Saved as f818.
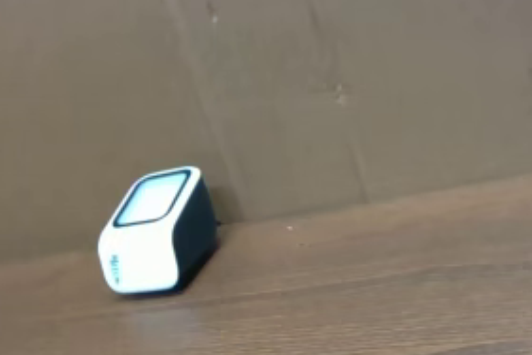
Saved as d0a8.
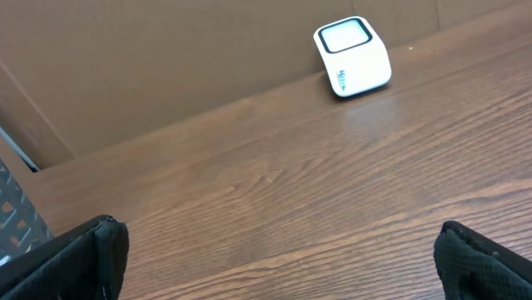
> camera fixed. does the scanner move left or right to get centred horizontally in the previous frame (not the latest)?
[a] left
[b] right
[b] right
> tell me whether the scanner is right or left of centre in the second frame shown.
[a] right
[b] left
[a] right
